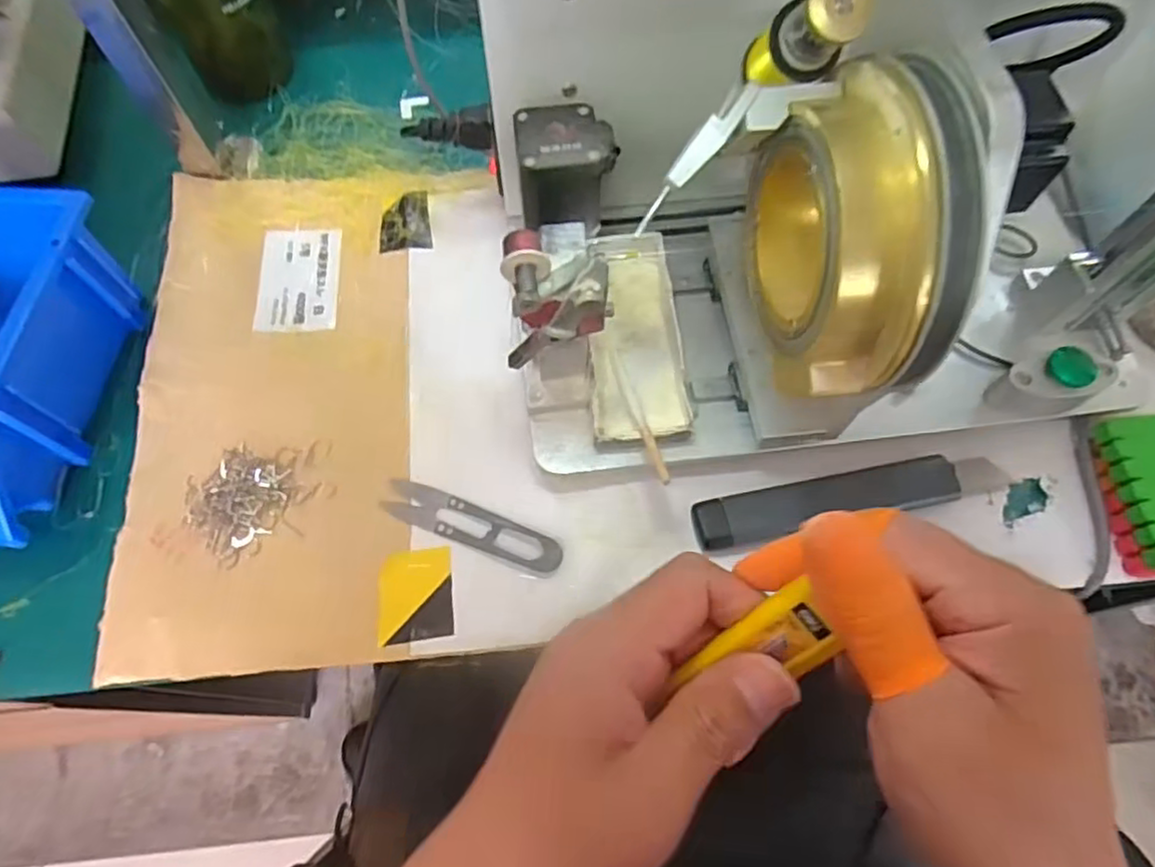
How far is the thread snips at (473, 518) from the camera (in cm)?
35.7
